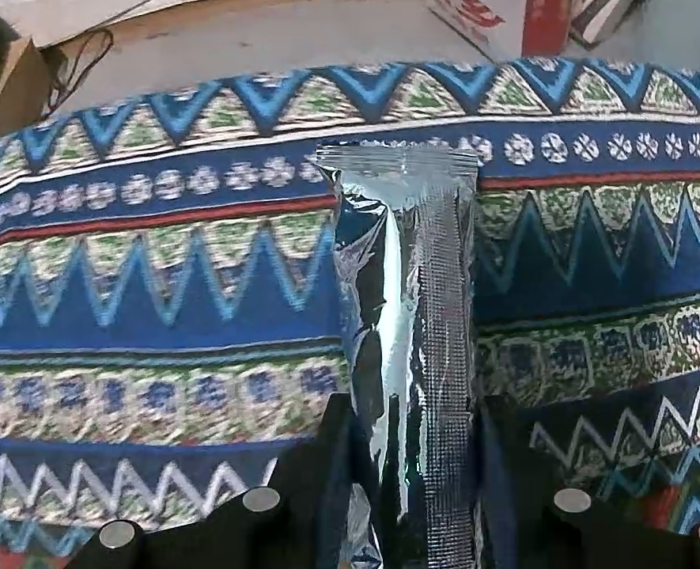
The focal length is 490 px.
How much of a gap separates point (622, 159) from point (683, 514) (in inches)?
5.67

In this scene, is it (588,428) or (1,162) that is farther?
(1,162)

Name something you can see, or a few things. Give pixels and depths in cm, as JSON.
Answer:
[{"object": "patterned tablecloth", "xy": [139, 304], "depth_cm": 16.4}, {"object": "silver foil packet", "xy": [408, 407], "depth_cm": 10.1}]

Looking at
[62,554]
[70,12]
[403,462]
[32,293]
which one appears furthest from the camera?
[70,12]

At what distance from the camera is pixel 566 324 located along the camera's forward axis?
160mm

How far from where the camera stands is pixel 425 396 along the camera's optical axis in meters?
0.10

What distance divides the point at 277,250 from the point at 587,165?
0.12 m

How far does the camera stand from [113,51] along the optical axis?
71.0 cm

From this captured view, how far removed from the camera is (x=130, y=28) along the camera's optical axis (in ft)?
2.32

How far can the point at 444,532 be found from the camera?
9.0cm

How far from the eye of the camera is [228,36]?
2.257ft

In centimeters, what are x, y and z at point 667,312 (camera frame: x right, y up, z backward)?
(12.1, -1.1, -15.8)

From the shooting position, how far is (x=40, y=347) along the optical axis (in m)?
0.15

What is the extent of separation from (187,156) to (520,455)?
151 millimetres

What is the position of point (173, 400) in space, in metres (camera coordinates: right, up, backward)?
(-0.061, -0.039, -0.156)

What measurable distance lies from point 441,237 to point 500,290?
62mm

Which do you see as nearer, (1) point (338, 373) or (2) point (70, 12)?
(1) point (338, 373)

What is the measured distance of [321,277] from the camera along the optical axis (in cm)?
16.7
